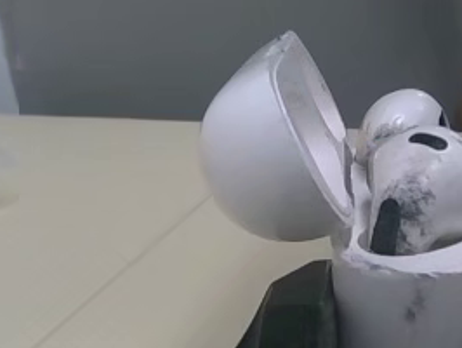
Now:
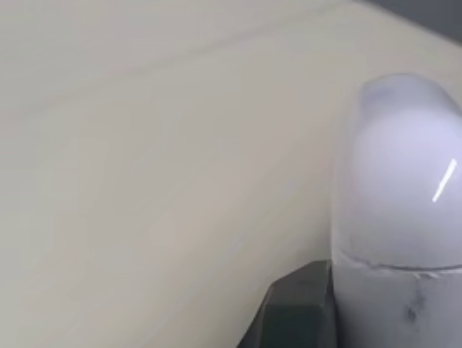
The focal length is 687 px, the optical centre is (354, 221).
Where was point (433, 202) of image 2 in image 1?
moved
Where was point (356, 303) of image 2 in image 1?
on the gripper
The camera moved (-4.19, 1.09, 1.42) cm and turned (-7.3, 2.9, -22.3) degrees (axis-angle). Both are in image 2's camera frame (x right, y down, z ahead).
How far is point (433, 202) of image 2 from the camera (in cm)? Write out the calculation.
Match in image 1: it moved, so can't triangulate
Depth by eye: about 7.4 cm
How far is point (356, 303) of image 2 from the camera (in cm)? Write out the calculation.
Match in image 1: it moves with the camera, so can't triangulate
Depth by eye: about 7.6 cm
